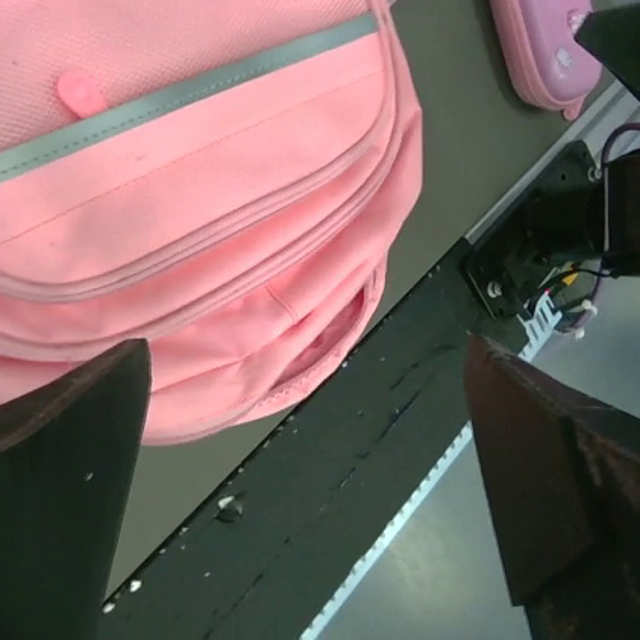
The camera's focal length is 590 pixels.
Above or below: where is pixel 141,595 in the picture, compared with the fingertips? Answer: Pixel 141,595 appears below the fingertips in the picture.
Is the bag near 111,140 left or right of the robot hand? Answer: Hmm, left.
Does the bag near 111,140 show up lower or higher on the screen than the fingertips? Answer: In the 2D image, the bag near 111,140 appears higher than the fingertips.
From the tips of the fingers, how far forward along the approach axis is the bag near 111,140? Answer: 10.1 centimeters from the fingertips.
